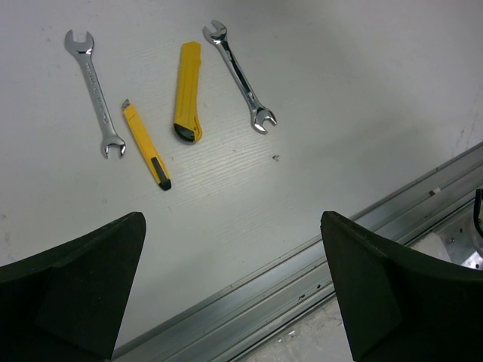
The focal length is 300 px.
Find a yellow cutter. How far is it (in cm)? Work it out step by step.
Position in the image: (155, 162)
Opposite edges: (123, 102), (168, 189)
Span in the image = √((168 − 123)² + (189 − 102)²) = 98 px
Real span ≈ 10.7 cm
Depth = focal length × real span ÷ span in the image = 300 × 10.7 ÷ 98 = 32.8 cm
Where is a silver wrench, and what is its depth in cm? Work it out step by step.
Position in the image: (81, 50)
Opposite edges: (79, 42), (110, 145)
Span in the image = √((110 − 79)² + (145 − 42)²) = 108 px
Real span ≈ 11.9 cm
Depth = focal length × real span ÷ span in the image = 300 × 11.9 ÷ 108 = 33.1 cm
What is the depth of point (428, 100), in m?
0.464
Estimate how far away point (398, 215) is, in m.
0.422
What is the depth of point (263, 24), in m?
0.391
